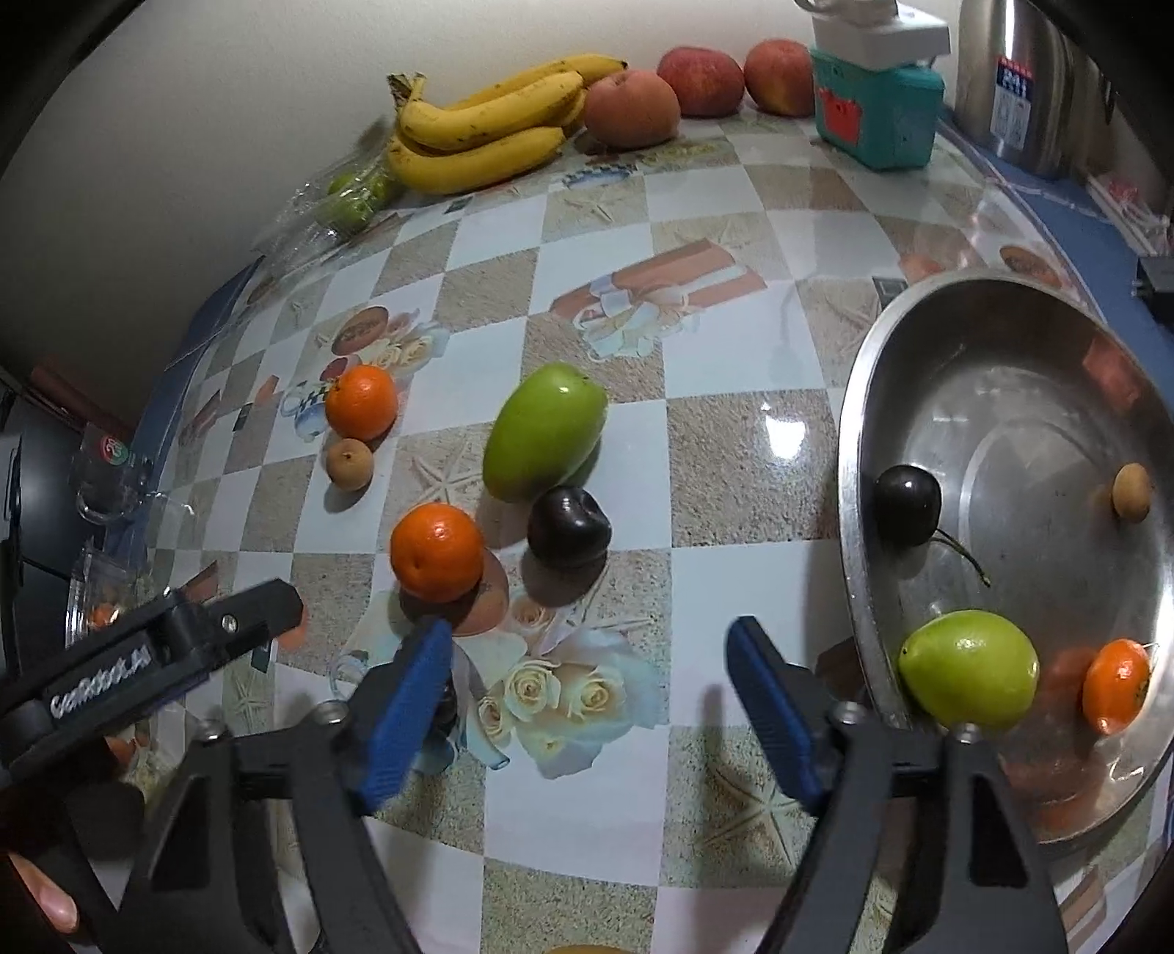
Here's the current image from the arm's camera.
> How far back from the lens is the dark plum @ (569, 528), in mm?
146
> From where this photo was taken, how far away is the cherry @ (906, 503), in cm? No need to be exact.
12
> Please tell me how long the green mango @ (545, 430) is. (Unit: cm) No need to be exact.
5
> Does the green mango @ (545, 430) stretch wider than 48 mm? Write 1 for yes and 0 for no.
0
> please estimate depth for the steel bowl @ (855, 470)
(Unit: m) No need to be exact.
0.11
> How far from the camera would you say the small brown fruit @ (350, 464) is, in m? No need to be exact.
0.19
